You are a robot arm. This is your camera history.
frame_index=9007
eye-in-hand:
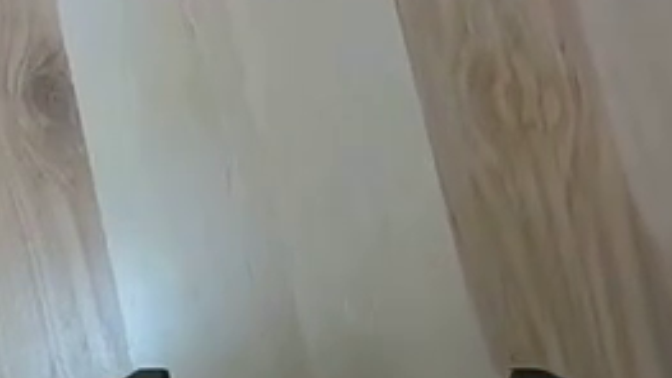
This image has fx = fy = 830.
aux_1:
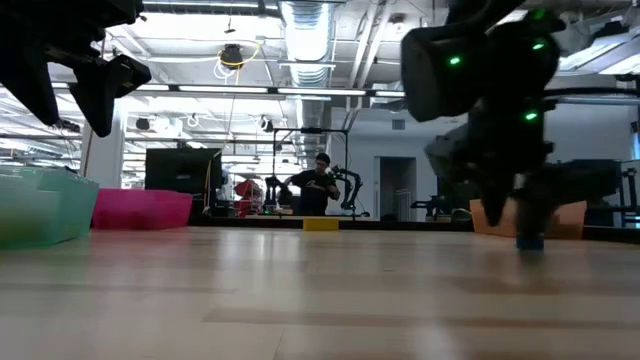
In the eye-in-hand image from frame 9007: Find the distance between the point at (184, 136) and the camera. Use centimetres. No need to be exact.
It's about 22 centimeters away.
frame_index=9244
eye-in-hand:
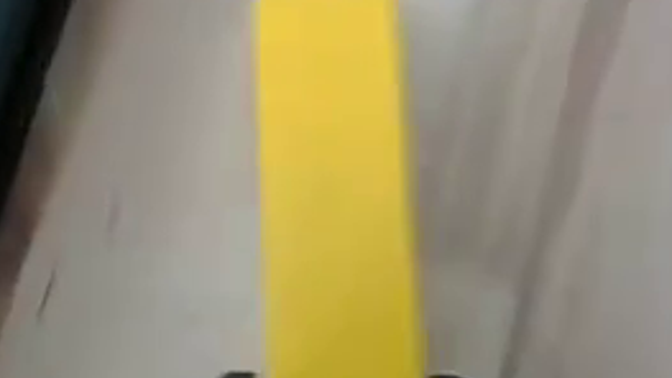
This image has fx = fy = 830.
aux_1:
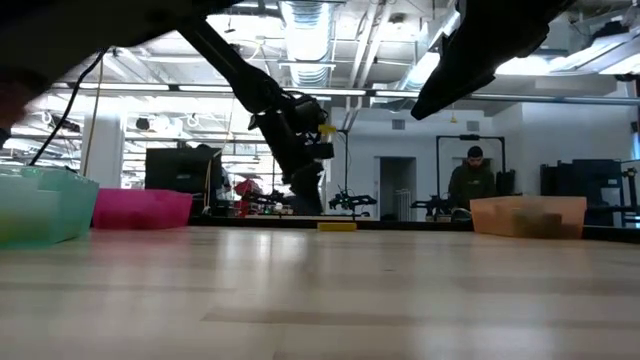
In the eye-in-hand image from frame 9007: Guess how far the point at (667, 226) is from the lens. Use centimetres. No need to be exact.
It's roughly 22 centimeters from the lens.
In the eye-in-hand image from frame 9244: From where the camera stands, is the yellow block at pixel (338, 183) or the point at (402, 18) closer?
Going with the yellow block at pixel (338, 183).
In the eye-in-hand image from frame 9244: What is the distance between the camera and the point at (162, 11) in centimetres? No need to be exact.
The camera is 15 centimeters from the point at (162, 11).
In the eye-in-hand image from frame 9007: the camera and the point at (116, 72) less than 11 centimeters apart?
no
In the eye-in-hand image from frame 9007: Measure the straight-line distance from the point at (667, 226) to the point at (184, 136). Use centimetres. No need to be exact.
Somewhere around 13 centimeters.
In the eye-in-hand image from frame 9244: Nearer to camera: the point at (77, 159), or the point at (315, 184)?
Should be the point at (315, 184).
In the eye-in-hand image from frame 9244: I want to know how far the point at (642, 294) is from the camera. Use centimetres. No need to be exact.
The depth is 14 centimeters.
